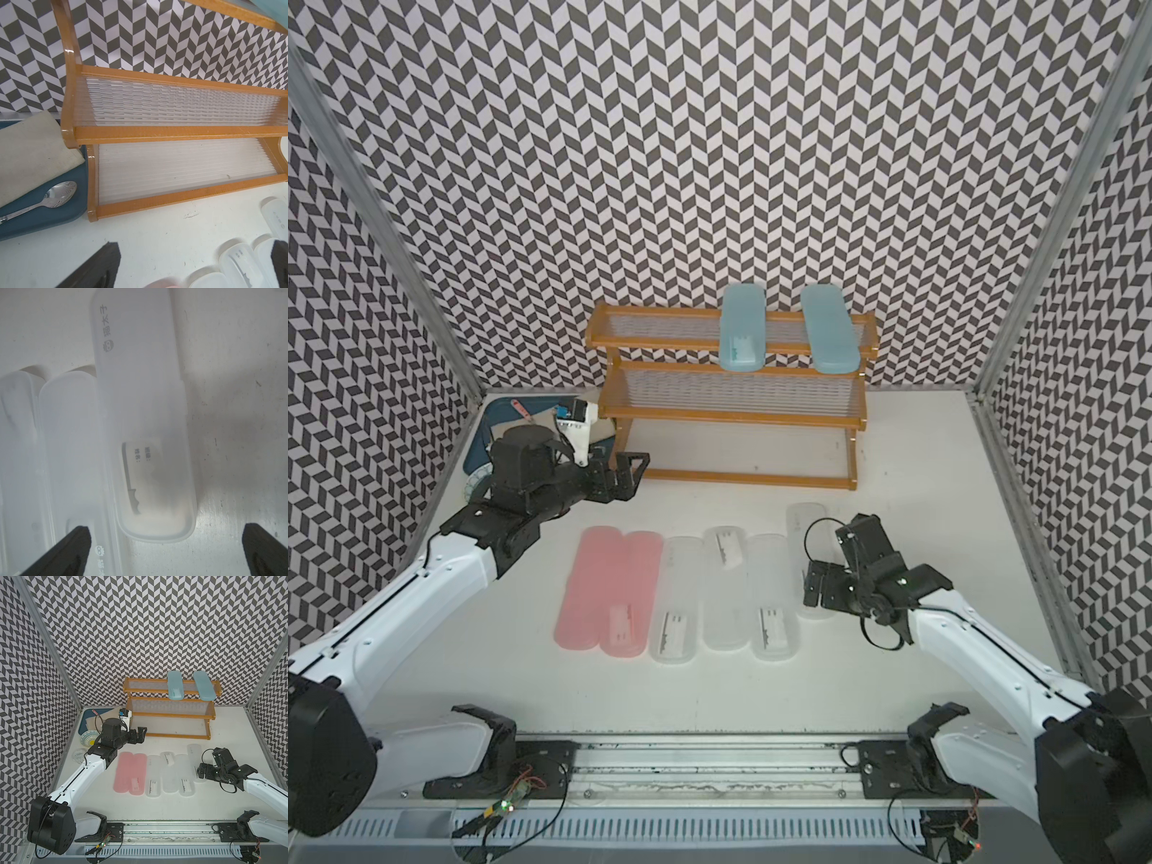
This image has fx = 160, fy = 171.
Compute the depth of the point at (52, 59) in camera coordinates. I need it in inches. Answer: 15.0
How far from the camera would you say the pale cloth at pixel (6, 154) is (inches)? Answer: 14.1
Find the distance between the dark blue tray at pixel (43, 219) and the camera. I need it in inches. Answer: 12.1
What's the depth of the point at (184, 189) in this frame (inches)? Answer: 13.3
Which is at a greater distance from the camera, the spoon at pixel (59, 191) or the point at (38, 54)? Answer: point at (38, 54)
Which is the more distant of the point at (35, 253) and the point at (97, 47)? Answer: point at (97, 47)
